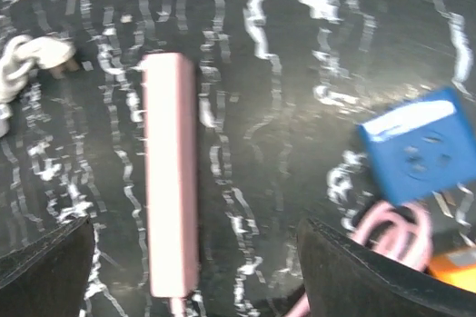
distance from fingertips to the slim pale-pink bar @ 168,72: 0.194 meters
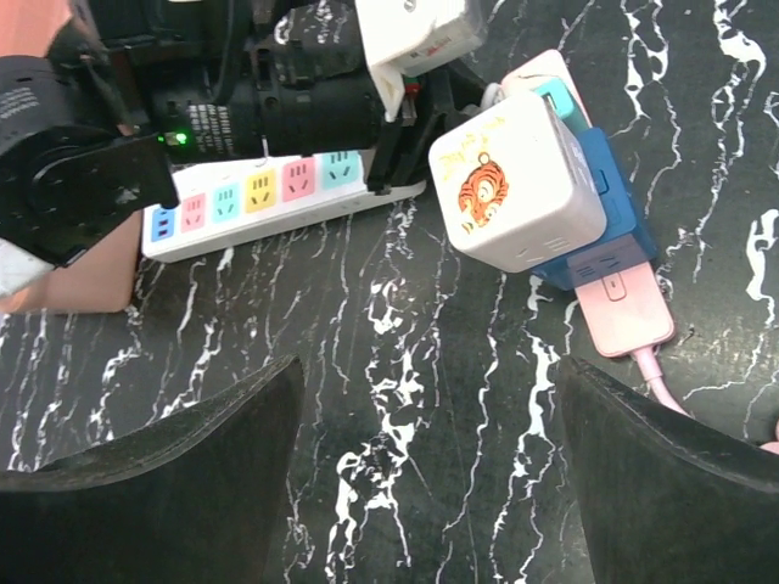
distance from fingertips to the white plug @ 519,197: 0.085 meters
